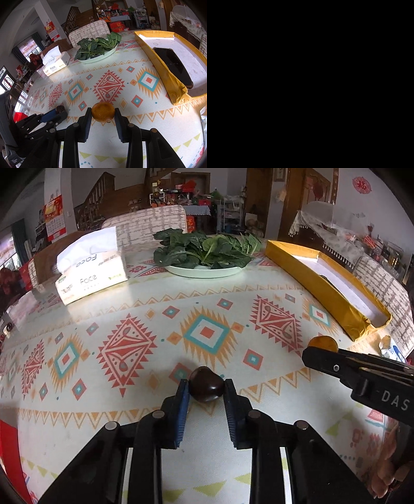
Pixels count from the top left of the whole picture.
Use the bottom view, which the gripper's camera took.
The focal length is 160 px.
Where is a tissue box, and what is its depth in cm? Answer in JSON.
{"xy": [90, 269], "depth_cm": 19.5}
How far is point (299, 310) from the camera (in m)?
0.207
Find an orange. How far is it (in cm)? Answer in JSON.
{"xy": [323, 341], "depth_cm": 11.8}
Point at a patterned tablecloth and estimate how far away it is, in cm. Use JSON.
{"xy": [129, 323], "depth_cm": 18.1}
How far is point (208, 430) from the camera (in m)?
0.110
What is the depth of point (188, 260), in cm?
23.6
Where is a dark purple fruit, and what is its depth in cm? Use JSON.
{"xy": [206, 384], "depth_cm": 11.2}
